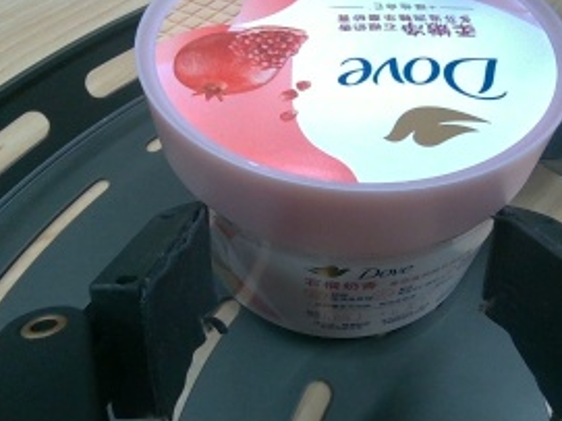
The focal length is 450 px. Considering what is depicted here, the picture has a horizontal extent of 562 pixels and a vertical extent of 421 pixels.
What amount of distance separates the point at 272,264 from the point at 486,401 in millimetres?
82

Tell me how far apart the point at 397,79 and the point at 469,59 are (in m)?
0.015

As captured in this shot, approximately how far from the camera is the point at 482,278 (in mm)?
140

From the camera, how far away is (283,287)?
9.3cm

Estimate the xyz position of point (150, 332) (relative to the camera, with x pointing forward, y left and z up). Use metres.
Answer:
(0.068, 0.019, -0.018)

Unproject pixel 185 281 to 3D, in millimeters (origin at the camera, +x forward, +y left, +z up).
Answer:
(80, 17, -13)

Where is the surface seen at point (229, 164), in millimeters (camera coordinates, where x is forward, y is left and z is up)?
(69, 8, 7)

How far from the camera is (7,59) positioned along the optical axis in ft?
0.830

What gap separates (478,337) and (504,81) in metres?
0.086

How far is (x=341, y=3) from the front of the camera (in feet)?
0.288

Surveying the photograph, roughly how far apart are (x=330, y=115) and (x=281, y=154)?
11mm

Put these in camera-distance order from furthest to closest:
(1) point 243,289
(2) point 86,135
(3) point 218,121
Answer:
(2) point 86,135
(1) point 243,289
(3) point 218,121

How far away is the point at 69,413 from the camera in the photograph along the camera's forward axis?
0.169 feet

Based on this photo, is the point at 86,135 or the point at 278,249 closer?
the point at 278,249

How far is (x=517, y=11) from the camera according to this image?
0.277 ft

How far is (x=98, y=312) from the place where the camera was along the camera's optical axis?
0.223 ft

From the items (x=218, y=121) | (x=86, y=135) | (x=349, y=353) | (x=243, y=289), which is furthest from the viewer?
(x=86, y=135)

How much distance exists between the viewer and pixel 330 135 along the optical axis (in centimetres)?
7.0

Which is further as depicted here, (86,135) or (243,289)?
(86,135)

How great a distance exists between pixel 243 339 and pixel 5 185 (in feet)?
0.393

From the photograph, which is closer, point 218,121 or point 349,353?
point 218,121

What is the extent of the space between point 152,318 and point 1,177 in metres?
0.151

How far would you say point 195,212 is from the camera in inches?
3.55
